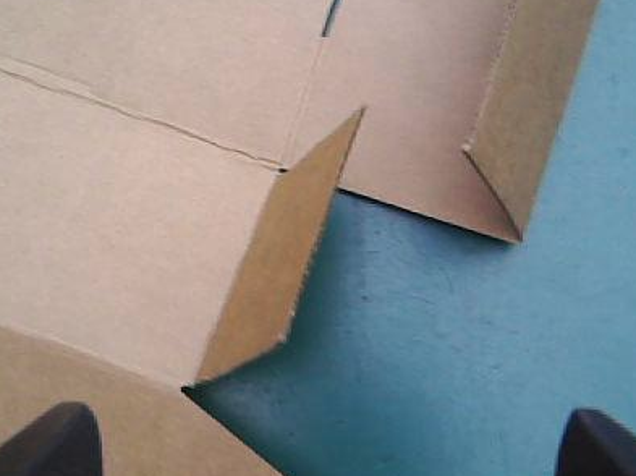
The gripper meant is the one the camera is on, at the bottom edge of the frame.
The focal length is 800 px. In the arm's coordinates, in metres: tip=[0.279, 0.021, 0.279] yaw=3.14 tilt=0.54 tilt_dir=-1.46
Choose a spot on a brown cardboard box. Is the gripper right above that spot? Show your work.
Brown cardboard box: at (80, 128)
Where the gripper would land: (352, 421)
Gap right in the image ≈ -0.119 m
Gap up in the image ≈ 0.122 m
Image right, in the arm's axes = (cos(yaw), sin(yaw)) = (cos(3.14), sin(3.14)) = (-1.000, 0.002)
Image up, in the arm's axes = (-sin(yaw), cos(yaw)) = (-0.002, -1.000)
Move = gap right × image right + gap up × image up = -0.119 × (-1.000, 0.002) + 0.122 × (-0.002, -1.000) = (0.119, -0.122) m
New position = tip + move = (0.279, 0.021) + (0.119, -0.122) = (0.398, -0.101) m
Length of the move = √(0.119² + (-0.122)²) = 0.170 m
Lined up (within 0.02 m)? 0.170 ≥ 0.02, so no
